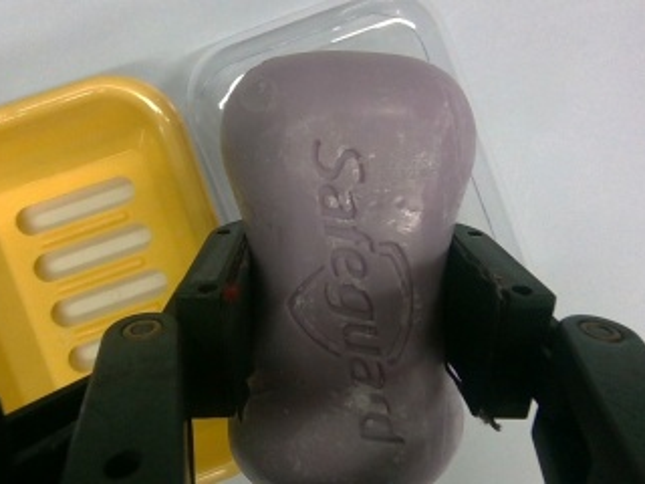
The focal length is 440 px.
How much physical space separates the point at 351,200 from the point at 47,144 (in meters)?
0.117

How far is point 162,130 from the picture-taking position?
0.128 m

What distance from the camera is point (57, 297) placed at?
0.150m

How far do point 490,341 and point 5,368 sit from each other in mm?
149

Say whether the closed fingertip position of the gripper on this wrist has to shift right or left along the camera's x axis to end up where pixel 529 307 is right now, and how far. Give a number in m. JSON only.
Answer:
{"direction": "right", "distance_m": 0.027}

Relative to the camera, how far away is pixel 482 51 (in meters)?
0.175

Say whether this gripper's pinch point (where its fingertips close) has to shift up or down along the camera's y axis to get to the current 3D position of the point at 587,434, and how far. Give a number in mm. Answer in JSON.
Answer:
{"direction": "down", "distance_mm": 17}

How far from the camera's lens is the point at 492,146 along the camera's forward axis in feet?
0.583

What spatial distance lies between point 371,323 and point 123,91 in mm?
101

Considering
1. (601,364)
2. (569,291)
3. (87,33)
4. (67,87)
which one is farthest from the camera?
(569,291)

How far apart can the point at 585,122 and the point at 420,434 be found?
160mm

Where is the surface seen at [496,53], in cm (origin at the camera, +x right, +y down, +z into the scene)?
(6.9, -7.5, 17.6)

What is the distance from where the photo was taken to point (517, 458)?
18.7 centimetres

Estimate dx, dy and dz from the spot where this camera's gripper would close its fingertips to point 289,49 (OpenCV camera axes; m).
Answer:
(-0.017, -0.080, 0.051)

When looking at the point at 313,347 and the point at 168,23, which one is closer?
the point at 313,347

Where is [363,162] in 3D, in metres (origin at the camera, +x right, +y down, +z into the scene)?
(0.007, -0.013, 0.074)

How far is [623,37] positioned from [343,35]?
0.115m

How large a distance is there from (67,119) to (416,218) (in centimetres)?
11.4

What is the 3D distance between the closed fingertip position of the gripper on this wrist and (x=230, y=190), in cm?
7.1

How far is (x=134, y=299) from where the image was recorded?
0.512 feet

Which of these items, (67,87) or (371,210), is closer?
(371,210)

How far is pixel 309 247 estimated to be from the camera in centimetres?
7.6

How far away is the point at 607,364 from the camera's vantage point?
62mm

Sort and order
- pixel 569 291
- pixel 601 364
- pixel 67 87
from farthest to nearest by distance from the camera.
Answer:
pixel 569 291 > pixel 67 87 > pixel 601 364

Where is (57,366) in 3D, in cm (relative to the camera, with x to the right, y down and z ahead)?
(-9.4, 4.4, 15.0)

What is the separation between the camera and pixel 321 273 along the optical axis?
0.251ft

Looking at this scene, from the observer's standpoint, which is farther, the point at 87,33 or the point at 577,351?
the point at 87,33
